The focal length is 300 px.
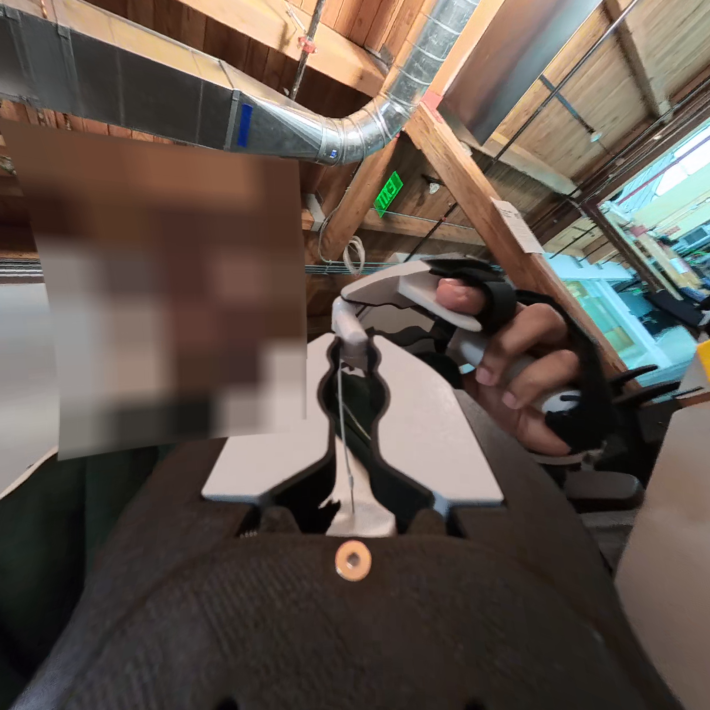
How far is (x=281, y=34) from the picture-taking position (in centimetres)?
163.5

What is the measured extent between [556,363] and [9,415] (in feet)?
8.744

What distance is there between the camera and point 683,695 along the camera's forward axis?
0.148 metres

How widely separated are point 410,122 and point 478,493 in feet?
9.016

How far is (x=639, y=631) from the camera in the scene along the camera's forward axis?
0.188 m

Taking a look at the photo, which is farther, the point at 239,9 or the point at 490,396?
the point at 239,9

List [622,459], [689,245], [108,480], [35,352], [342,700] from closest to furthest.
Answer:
[342,700], [108,480], [622,459], [35,352], [689,245]

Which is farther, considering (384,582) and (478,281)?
(478,281)

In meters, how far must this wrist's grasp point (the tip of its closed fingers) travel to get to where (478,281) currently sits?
0.080

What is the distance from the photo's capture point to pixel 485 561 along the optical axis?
0.167ft

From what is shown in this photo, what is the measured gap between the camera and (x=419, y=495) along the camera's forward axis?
0.067 m

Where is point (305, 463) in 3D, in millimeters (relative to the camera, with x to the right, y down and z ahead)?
(-12, 26, 71)

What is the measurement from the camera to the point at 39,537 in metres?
0.223

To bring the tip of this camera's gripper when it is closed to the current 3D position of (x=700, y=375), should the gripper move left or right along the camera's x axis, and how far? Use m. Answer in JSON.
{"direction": "right", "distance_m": 0.742}

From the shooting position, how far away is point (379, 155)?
241.1 centimetres

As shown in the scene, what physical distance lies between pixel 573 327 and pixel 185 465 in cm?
19.3

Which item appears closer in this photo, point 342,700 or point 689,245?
point 342,700

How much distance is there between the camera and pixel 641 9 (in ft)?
9.071

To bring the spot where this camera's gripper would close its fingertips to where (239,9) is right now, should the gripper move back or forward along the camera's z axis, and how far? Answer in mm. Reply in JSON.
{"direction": "forward", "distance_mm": 1339}

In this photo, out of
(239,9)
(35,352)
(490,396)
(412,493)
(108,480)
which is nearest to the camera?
(412,493)

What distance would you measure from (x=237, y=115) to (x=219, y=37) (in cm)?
81.1

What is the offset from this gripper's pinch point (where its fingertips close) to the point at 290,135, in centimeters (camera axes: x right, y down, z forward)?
(-37.2, -125.8, 157.2)

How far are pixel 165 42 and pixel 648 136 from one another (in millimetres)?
6176

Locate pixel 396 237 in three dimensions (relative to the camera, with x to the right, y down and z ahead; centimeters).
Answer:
(62.5, -174.3, 443.7)

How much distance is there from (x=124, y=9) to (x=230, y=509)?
8.788 feet

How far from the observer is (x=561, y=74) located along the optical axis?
3.096m

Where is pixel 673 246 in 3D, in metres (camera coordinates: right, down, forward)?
(5.073, -1.732, 4.738)
